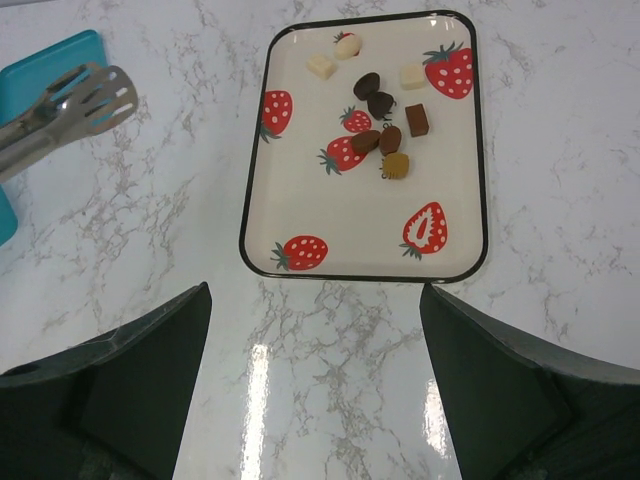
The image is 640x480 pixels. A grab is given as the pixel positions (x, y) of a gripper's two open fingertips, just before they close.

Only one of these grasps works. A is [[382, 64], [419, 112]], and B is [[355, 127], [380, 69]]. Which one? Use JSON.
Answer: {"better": "B", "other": "misses"}

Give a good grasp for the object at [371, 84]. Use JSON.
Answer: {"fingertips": [[354, 110], [392, 92]]}

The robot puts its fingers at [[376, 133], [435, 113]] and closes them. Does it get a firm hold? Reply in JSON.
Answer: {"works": false, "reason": "finger_hits_object"}

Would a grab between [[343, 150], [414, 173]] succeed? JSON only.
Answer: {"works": true}

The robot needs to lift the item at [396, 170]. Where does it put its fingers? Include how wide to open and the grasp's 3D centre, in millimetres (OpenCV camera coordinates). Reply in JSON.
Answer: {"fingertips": [[346, 162], [415, 154]], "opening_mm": 80, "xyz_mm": [72, -96, 454]}

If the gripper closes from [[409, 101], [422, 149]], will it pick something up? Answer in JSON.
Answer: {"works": true}

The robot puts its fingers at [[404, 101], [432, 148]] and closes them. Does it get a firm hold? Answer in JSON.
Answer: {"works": true}

